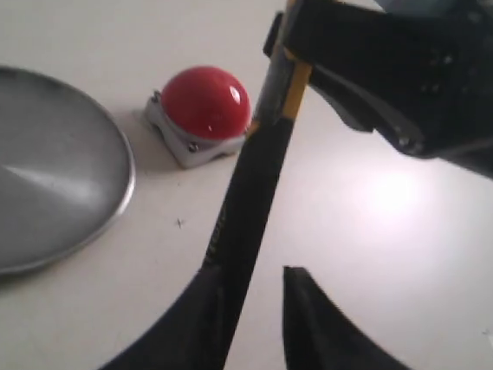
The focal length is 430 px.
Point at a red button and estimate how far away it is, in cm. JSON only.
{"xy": [204, 100], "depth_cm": 39.7}
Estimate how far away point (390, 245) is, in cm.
48.1
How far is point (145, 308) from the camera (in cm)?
9.0
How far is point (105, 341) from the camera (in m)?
0.078
